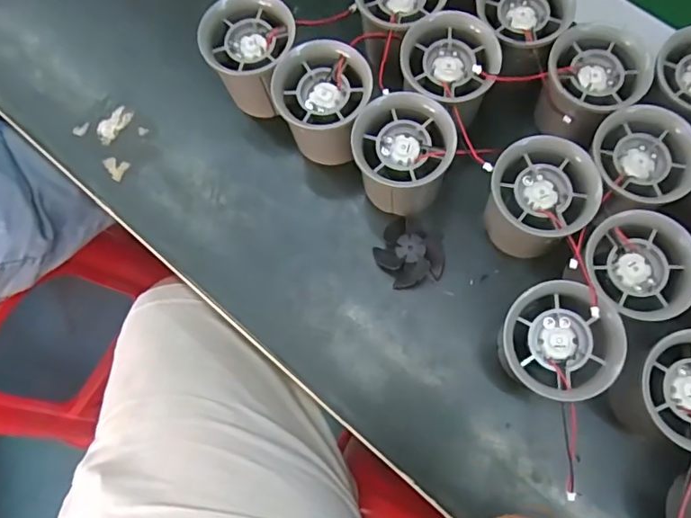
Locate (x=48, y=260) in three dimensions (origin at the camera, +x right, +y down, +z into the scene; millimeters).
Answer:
(-347, 2, 637)

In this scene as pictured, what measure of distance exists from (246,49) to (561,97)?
189mm

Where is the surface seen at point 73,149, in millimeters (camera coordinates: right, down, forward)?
(-178, -72, 357)

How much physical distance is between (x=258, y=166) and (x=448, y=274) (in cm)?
14.1

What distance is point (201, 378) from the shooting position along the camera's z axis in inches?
17.95

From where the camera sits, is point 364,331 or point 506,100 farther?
point 506,100

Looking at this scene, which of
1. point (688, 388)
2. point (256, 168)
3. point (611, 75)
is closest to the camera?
point (688, 388)

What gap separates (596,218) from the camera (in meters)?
0.261

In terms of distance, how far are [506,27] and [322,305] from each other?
0.653ft

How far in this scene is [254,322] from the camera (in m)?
0.316

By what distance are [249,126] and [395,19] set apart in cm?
11.6

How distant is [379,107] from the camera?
28.3 centimetres

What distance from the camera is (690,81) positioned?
283 millimetres

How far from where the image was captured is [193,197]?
0.341 meters

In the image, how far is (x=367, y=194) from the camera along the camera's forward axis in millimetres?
326

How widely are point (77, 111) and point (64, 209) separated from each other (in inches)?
12.35

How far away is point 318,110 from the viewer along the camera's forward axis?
30.2 centimetres

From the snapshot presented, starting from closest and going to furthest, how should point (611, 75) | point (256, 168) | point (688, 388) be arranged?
point (688, 388) → point (611, 75) → point (256, 168)

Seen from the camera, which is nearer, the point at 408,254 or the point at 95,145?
the point at 408,254

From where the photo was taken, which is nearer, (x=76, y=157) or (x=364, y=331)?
(x=364, y=331)

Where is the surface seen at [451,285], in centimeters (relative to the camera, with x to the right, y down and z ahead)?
(6.3, 1.6, 30.6)

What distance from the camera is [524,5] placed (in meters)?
0.304

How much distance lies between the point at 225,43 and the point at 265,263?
13.3 cm
